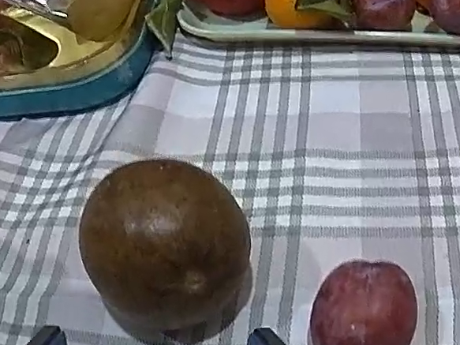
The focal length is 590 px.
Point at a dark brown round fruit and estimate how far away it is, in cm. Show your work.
Position in the image: (163, 236)
Edges: (132, 163), (198, 323)
Size in pixels = sqrt((198 - 132)^2 + (323 - 163)^2) = 173 px
Real size ≈ 6.0 cm
Depth = focal length * real size / size in pixels = 590 * 6.0 / 173 = 20.5 cm
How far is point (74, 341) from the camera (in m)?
0.230
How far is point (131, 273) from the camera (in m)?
0.195
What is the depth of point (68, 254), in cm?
25.9
